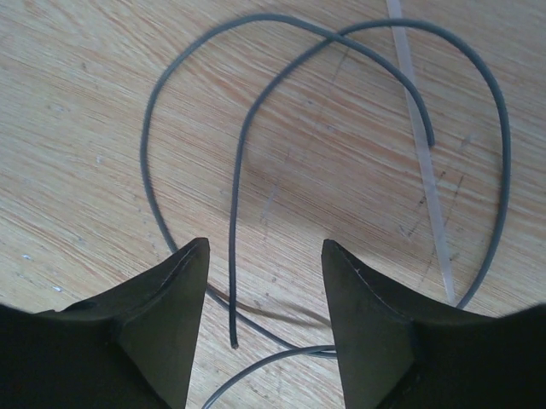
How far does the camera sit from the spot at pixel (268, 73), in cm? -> 14.5 cm
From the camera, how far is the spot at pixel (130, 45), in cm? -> 15.6 cm
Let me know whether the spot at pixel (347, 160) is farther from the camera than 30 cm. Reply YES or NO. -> NO
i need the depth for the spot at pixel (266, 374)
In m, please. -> 0.180 m
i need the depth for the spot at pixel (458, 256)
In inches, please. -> 5.7 in
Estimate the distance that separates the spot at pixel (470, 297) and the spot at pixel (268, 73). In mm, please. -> 132 mm
